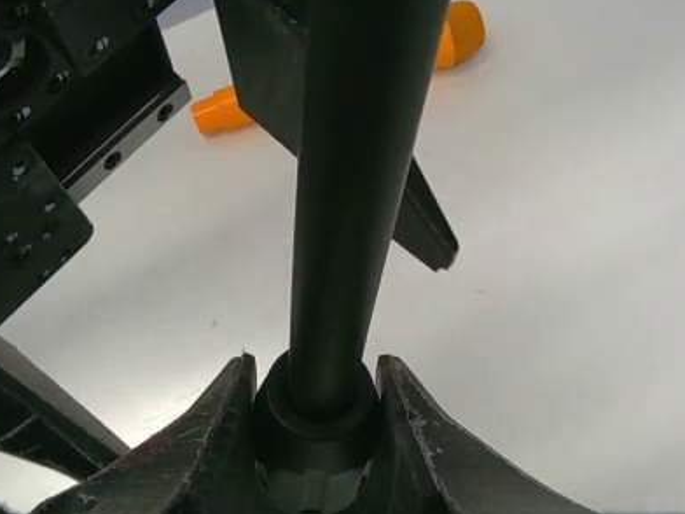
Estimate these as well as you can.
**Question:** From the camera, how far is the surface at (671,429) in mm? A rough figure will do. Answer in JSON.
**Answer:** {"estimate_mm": 390}

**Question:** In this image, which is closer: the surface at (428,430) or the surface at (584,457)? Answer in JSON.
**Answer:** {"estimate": "surface at (428,430)"}

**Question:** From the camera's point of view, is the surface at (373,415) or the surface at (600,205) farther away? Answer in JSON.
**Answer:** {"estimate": "surface at (600,205)"}

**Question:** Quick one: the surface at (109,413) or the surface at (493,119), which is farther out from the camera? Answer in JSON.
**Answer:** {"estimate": "surface at (493,119)"}

